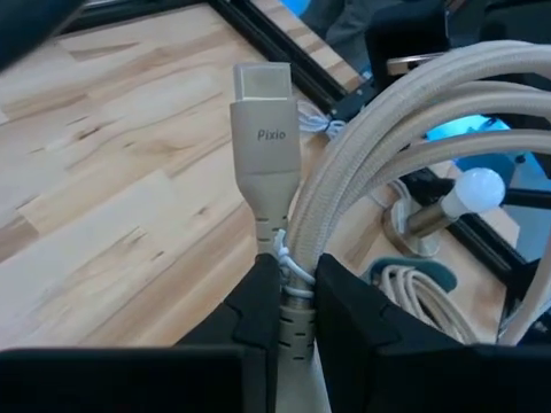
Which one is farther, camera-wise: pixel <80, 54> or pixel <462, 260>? pixel <462, 260>
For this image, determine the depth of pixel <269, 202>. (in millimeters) around 108 millimetres
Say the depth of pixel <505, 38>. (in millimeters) around 173 millimetres
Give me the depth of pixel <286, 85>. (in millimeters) around 106 millimetres
